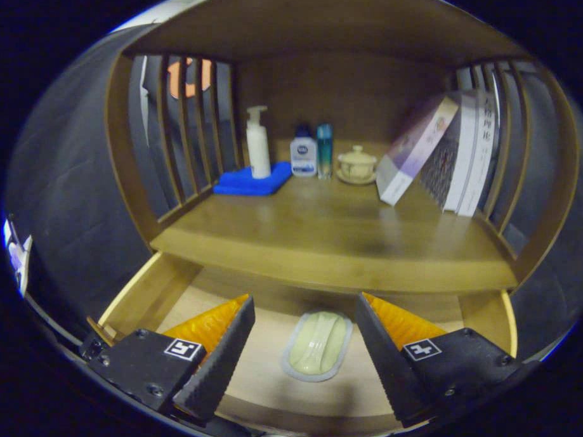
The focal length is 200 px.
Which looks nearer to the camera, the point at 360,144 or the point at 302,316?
the point at 302,316

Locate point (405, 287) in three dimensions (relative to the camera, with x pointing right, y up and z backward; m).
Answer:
(0.111, -0.079, -0.168)

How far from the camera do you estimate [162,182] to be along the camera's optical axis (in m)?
0.932

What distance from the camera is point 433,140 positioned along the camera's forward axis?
0.233 meters

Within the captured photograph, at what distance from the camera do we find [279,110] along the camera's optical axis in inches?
16.69

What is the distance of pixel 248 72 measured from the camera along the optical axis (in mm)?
373

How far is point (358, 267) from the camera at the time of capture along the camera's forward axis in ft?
0.671

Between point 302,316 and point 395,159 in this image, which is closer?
point 302,316

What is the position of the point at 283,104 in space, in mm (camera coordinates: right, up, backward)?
(-24, 307, -412)

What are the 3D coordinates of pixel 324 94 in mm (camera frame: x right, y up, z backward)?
(67, 321, -373)

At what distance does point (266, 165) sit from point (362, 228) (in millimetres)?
276

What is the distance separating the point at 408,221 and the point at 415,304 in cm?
14.8

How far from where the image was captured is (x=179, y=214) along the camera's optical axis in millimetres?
337

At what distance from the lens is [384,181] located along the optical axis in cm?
34.1

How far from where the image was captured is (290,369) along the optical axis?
17.2 centimetres

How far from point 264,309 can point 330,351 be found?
12.3 cm

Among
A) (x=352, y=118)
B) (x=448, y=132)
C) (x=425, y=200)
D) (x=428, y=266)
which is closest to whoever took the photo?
(x=428, y=266)

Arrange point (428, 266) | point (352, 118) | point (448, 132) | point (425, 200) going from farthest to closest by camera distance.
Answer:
point (352, 118), point (425, 200), point (448, 132), point (428, 266)

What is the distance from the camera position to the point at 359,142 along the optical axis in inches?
16.44

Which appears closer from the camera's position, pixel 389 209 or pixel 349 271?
pixel 349 271

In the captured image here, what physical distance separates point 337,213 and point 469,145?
26.3cm

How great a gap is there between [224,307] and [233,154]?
46.7 centimetres

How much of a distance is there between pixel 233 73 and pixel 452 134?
20.22 inches
